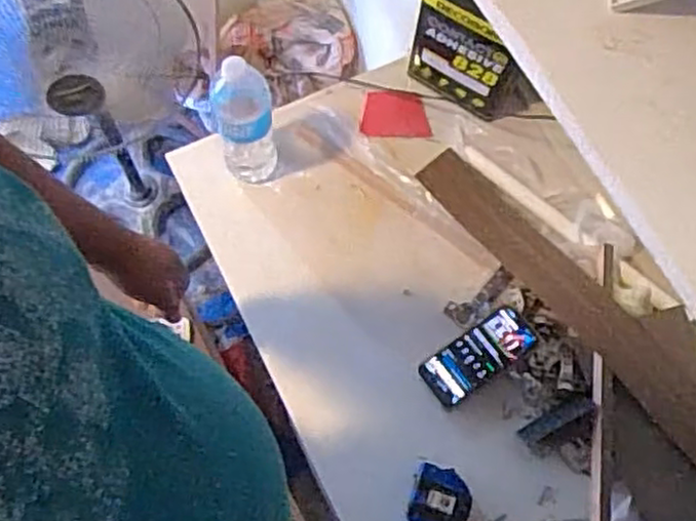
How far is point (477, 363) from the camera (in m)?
1.007
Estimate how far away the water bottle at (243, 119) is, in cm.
102.3
